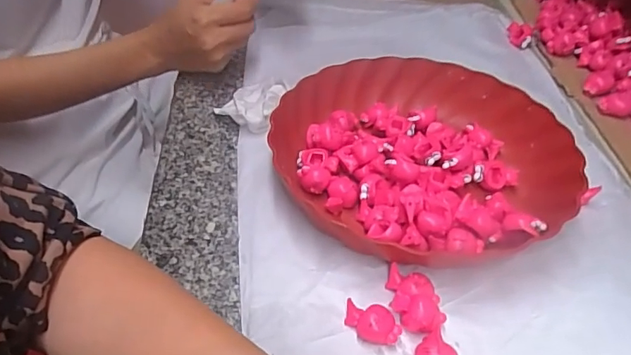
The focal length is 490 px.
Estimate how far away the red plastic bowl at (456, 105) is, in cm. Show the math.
Opposite edges: (272, 162), (586, 162)
Real size: about 27.2 cm
Size in pixels = 586 - 272 = 314 px
Distance from the camera = focal length * real size / size in pixels = 490 * 27.2 / 314 = 42.4 cm
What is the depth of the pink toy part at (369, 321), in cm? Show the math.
Opposite edges: (344, 319), (401, 330)
Real size: about 3.9 cm
Size in pixels = sqrt((401 - 344)^2 + (330 - 319)^2) = 58 px
Distance from the camera = focal length * real size / size in pixels = 490 * 3.9 / 58 = 32.9 cm
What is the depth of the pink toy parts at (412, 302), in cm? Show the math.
Opposite edges: (394, 263), (428, 333)
Real size: about 5.3 cm
Size in pixels = sqrt((428 - 394)^2 + (333 - 263)^2) = 78 px
Distance from the camera = focal length * real size / size in pixels = 490 * 5.3 / 78 = 33.3 cm
